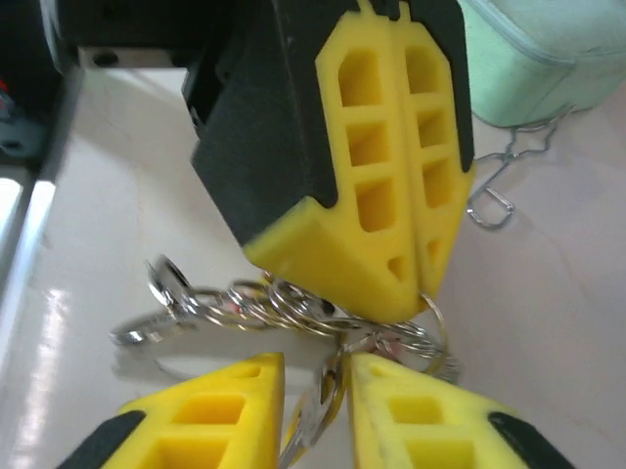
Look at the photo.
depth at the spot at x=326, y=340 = 0.248 metres
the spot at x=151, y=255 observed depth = 0.247 metres
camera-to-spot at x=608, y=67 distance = 0.411 metres
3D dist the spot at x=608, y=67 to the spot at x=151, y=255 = 0.494 metres
